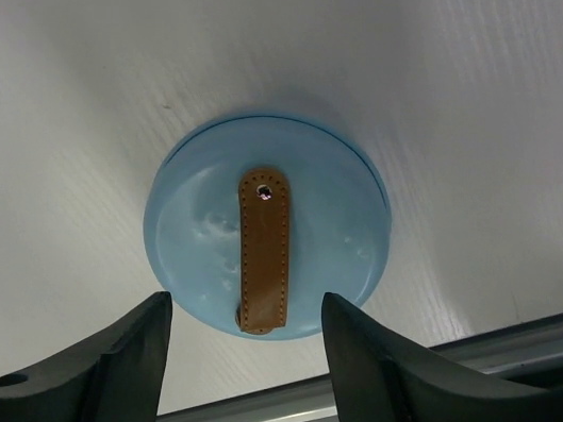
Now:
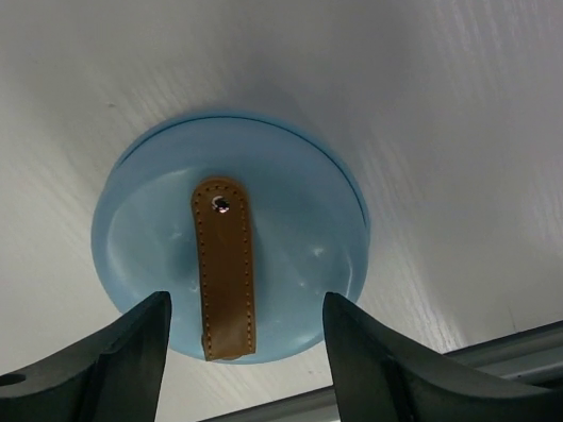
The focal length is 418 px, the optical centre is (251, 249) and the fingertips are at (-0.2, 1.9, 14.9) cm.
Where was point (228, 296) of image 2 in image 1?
[265, 273]
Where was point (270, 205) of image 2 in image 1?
[307, 194]
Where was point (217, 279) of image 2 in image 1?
[257, 258]
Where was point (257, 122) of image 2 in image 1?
[291, 121]
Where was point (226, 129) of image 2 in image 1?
[268, 126]
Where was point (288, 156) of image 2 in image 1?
[324, 151]
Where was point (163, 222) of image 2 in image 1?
[209, 210]
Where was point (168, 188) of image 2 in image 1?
[216, 179]
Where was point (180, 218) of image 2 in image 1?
[225, 205]
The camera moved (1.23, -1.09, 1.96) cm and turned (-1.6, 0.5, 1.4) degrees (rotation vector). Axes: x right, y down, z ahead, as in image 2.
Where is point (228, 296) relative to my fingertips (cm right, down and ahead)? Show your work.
In image 1: (265, 273)
Lens distortion: small
Corrected for the turn = (265, 273) rotated by (1.6, -0.5, -1.4) degrees = (262, 261)
Disparity in y = 261 - 296 = -35 px
Pixels from centre = 261 - 249 = 12 px
Depth = (focal length * move down - pixels from centre * move ahead) / disparity = (418 * (-1.09) - 12 * 1.96) / (-35) = (-455.62 - 23.52) / (-35) = -479.14 / (-35) = 13.7 cm
Right of the camera = (x - centre x) * depth / focal length = (228 - 251) * 13.7 / 418 = -0.8 cm
Down from the camera = (y - centre y) * depth / focal length = (296 - 249) * 13.7 / 418 = 1.5 cm
Offset = (right, down, depth) - fingertips = (-0.8, 1.5, 13.7) - (-0.2, 1.9, 14.9) = (-0.6, -0.4, -1.2) cm
Between the fingers? maybe
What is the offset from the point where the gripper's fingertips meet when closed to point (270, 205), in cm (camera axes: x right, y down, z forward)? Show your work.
In image 1: (307, 194)
Lens distortion: small
Corrected for the turn = (307, 194) rotated by (1.6, -0.5, -1.4) degrees = (302, 181)
Disparity in x = 302 - 270 = 32 px
Pixels from centre = 302 - 251 = 51 px
Depth = (focal length * move right - pixels from centre * move ahead) / disparity = (418 * 1.23 - 51 * 1.96) / 32 = (514.14 - 99.96) / 32 = 414.18 / 32 = 12.9 cm
Right of the camera = (x - centre x) * depth / focal length = (270 - 251) * 12.9 / 418 = 0.6 cm
Down from the camera = (y - centre y) * depth / focal length = (205 - 249) * 12.9 / 418 = -1.4 cm
Offset = (right, down, depth) - fingertips = (0.6, -1.4, 12.9) - (-0.2, 1.9, 14.9) = (0.8, -3.3, -2.0) cm
Between the fingers? no
